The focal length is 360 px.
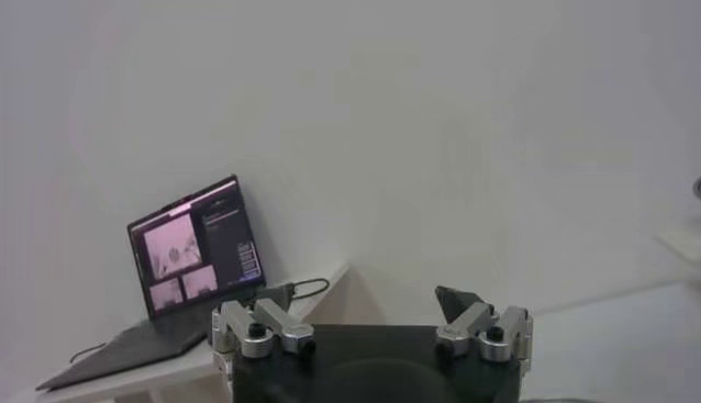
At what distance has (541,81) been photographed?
61.3cm

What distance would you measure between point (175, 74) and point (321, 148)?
0.442 meters

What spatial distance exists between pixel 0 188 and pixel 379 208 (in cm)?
129.2

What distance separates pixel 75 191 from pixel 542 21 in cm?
125.6

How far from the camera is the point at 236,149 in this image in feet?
2.806

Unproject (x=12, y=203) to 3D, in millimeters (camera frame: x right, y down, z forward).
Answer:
(-1101, 7, 1171)

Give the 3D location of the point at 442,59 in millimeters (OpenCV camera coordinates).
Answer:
(169, -260, 668)

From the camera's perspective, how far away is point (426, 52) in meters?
0.677

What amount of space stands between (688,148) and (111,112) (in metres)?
1.258

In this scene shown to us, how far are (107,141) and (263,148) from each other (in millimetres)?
513

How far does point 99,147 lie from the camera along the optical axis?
1016 mm

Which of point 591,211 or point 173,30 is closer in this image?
point 591,211

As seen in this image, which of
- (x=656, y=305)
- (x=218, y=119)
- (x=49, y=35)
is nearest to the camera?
(x=656, y=305)

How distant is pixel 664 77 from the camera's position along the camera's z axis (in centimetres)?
55.2

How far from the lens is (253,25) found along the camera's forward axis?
806 millimetres

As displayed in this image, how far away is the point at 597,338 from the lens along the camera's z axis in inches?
20.07

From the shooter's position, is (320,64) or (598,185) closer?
(598,185)

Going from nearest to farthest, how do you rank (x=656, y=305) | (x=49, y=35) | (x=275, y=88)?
1. (x=656, y=305)
2. (x=275, y=88)
3. (x=49, y=35)

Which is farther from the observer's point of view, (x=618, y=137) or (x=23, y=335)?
(x=23, y=335)

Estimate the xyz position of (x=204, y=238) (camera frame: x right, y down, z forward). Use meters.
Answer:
(-0.351, 0.090, 0.872)

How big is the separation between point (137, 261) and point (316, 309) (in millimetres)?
527

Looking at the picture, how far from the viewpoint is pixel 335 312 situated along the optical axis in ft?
2.609

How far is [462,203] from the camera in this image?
2.224 feet
